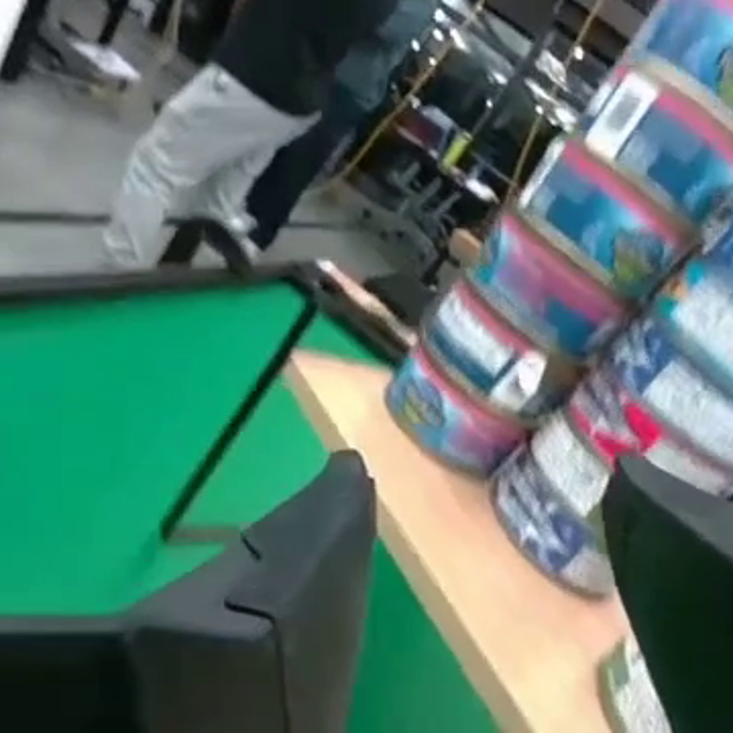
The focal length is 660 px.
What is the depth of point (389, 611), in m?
0.466
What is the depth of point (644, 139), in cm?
28.2
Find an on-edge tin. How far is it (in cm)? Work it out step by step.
Location: (457, 428)
Edges: (395, 374), (504, 459)
Span in the image = √((504 - 395)² + (459 - 374)²) = 138 px
True span ≈ 7.3 cm
Depth = focal length · true span / span in the image = 660 · 7.3 / 138 = 34.9 cm
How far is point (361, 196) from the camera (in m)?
4.886
